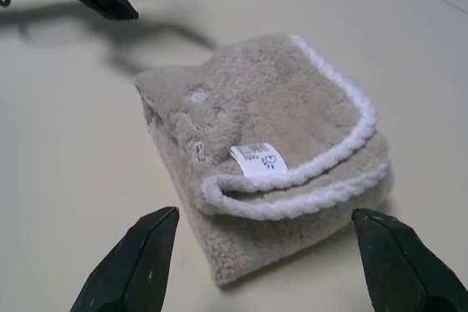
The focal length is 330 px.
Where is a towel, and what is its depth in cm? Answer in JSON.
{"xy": [268, 142], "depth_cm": 19.6}
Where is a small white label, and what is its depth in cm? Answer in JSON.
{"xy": [259, 159], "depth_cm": 18.5}
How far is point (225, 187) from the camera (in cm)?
16.5
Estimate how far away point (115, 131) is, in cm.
25.2
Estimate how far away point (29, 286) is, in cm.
17.4
